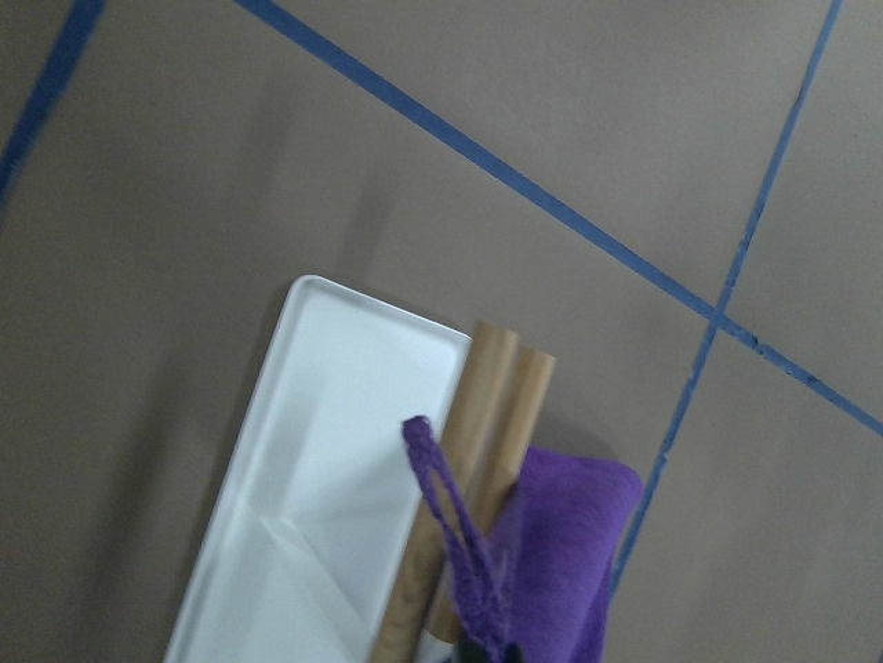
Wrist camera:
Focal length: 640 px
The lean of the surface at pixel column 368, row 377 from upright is 90 deg.
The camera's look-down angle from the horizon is 62 deg.
